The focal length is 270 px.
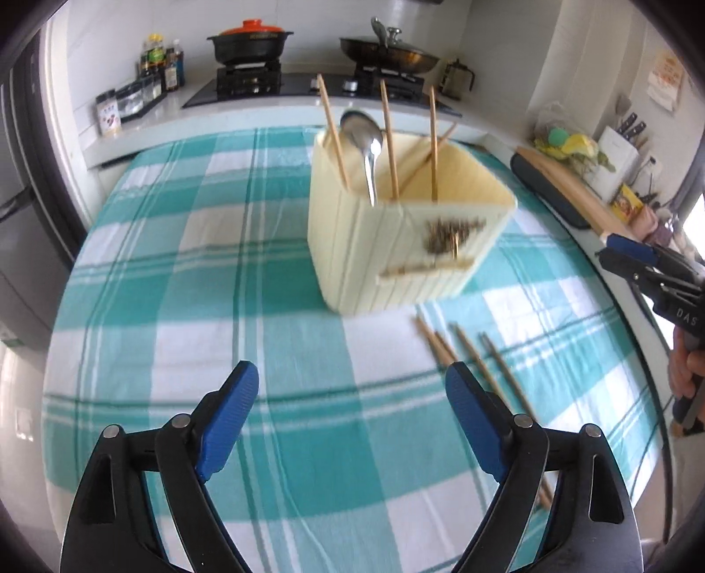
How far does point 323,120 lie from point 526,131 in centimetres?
71.4

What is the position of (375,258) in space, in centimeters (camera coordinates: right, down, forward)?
(1.8, -2.4, 18.9)

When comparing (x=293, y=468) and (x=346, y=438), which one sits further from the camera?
(x=346, y=438)

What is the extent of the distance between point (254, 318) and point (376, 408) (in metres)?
0.131

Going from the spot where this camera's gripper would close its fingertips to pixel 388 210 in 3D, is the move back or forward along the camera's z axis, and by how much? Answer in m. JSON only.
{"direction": "forward", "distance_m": 0.025}

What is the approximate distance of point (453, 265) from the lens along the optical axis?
22.5 centimetres

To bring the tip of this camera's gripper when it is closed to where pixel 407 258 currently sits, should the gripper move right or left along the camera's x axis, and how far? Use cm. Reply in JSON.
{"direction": "right", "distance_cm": 4.3}

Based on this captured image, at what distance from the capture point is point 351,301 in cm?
23.0

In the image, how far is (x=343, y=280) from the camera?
0.702 feet

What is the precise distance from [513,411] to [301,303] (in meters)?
0.233

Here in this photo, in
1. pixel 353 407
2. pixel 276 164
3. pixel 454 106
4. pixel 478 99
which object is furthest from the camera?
pixel 478 99

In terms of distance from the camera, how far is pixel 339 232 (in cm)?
18.3

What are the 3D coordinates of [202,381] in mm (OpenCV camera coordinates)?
(-121, 73, 191)

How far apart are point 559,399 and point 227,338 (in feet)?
1.156

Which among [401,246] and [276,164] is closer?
[401,246]

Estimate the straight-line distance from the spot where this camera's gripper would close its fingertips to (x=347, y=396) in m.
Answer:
0.089

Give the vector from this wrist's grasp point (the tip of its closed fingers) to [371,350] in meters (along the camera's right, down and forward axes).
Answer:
(0.019, 0.016, 0.103)

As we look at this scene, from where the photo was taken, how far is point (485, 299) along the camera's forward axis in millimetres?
290

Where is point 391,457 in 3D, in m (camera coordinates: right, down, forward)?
(0.032, 0.127, 0.180)

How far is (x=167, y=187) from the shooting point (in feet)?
1.099

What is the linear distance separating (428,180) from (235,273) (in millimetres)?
222

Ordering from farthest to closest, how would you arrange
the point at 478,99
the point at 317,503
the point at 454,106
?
the point at 478,99 > the point at 454,106 > the point at 317,503

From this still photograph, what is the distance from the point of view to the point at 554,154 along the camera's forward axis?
0.613 m

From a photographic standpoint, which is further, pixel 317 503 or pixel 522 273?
pixel 522 273

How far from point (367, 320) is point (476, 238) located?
0.122 meters

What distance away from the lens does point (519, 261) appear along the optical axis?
1.132 ft

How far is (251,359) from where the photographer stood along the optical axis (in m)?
0.211
